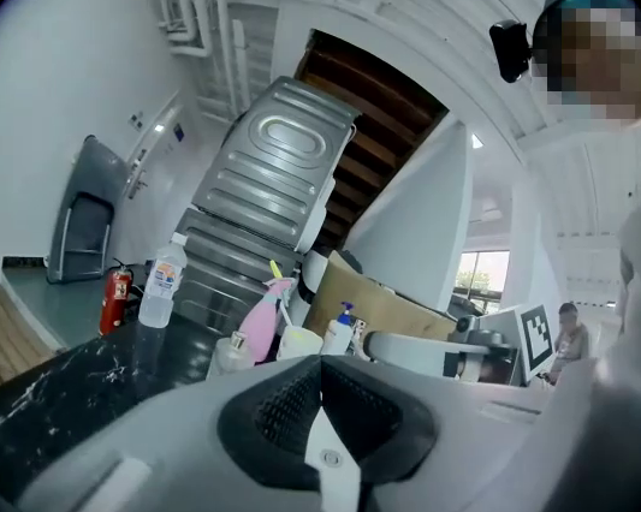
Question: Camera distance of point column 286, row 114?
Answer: 74.6 centimeters

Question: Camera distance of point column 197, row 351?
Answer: 29.6 centimeters

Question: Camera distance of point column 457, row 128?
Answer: 119.3 centimeters

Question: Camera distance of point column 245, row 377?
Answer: 6.8 centimeters

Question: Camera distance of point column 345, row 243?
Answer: 270.3 centimeters

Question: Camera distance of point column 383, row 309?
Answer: 53.1 centimeters

